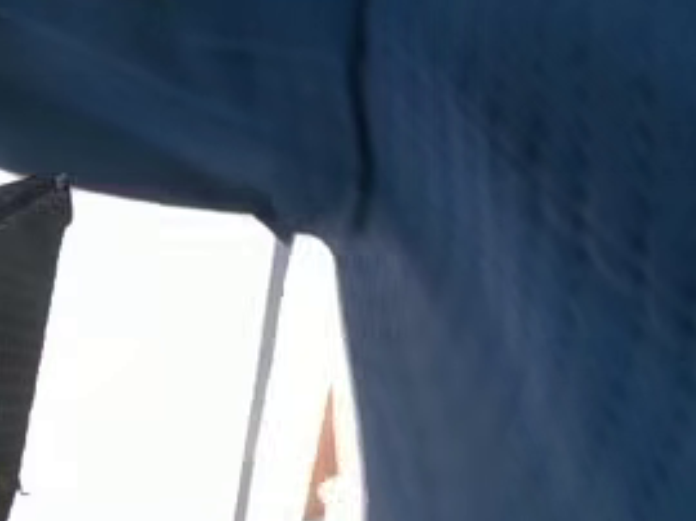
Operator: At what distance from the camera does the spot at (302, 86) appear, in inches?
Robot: 6.1
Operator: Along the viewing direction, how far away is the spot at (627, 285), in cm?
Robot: 9.5
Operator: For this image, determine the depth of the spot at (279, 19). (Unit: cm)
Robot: 14.9
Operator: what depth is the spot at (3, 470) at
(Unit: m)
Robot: 0.091
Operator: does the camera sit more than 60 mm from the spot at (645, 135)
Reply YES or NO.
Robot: YES
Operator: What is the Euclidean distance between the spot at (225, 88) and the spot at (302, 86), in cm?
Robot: 1.5
